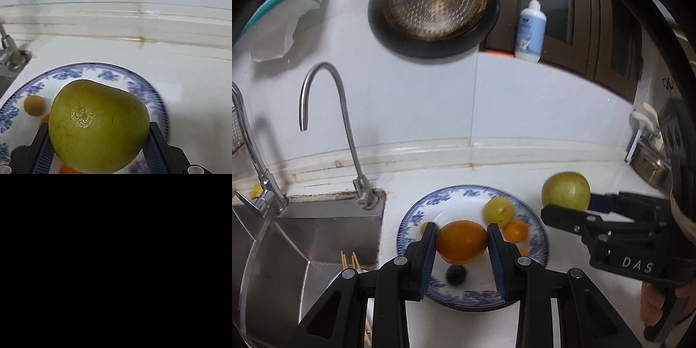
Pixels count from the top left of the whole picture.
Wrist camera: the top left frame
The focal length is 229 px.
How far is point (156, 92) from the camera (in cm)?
27.0
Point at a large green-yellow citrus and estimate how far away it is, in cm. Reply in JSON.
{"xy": [98, 132], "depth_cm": 8.9}
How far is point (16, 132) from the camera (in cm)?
26.7
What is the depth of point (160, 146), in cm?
9.3
